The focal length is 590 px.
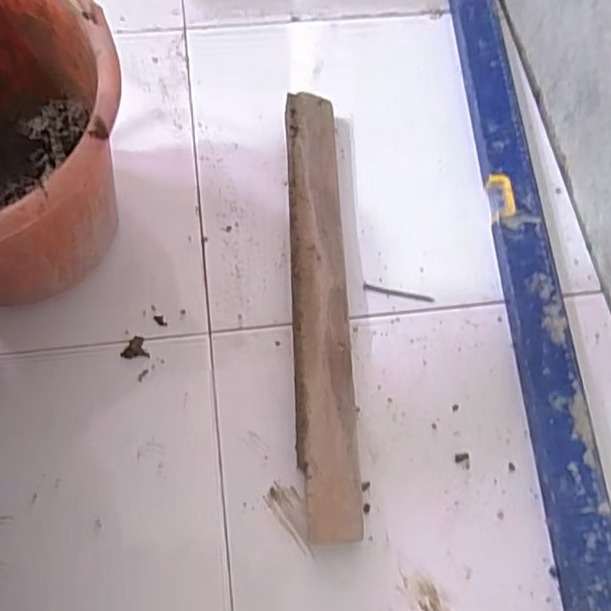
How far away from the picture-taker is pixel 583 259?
0.623 metres

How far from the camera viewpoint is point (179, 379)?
539mm

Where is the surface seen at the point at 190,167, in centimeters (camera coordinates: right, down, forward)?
(-12.6, -14.4, 63.5)

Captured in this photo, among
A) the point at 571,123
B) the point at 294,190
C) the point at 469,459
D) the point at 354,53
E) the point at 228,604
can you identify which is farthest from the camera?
the point at 354,53

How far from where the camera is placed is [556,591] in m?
0.481

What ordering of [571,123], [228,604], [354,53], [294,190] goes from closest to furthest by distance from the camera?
[228,604] < [294,190] < [571,123] < [354,53]

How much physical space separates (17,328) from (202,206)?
0.718 feet

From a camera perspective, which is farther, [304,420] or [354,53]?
[354,53]

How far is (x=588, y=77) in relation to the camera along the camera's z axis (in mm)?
620

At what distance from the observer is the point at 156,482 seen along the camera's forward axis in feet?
1.641

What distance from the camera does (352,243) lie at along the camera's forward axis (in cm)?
60.9

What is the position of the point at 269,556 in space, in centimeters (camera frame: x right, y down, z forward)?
(-3.1, 21.3, 47.9)

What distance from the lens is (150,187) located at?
24.63 inches

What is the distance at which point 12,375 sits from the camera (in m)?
0.535

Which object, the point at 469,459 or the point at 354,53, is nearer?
the point at 469,459

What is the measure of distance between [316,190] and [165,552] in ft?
1.191

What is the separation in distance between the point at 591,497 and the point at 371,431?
0.192 metres

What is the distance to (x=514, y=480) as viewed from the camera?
0.519 meters

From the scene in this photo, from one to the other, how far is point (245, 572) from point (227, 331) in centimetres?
21.8

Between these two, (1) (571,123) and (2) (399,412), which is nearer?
(2) (399,412)

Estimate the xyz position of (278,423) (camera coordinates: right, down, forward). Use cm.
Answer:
(-2.6, 11.0, 52.9)

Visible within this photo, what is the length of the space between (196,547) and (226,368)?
16.1cm

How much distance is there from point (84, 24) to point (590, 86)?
0.483m
